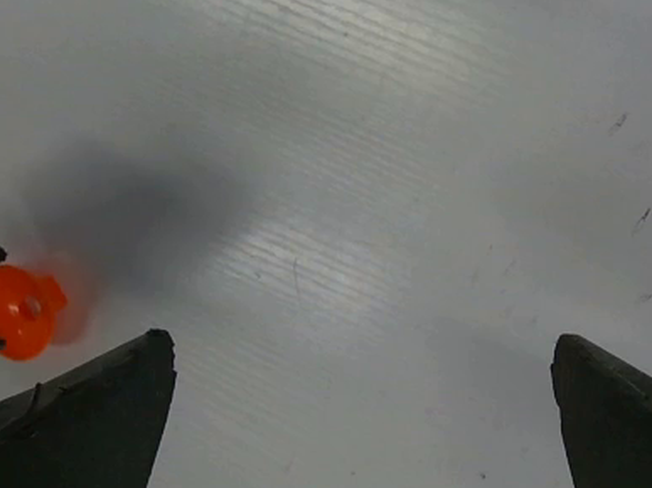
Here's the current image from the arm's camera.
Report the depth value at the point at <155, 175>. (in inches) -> 12.1
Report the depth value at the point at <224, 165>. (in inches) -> 11.6
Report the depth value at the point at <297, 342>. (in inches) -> 11.6
